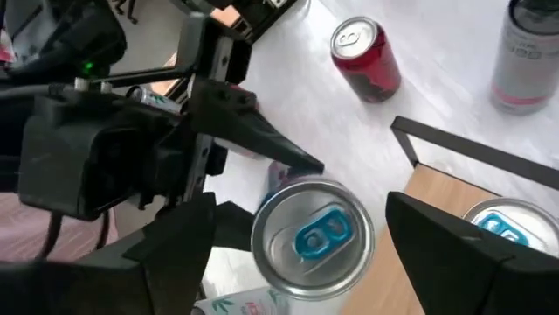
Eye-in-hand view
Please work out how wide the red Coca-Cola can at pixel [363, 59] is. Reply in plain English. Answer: Somewhere near 6.0 cm.
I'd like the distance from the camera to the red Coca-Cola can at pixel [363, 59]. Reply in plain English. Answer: 31.1 cm from the camera.
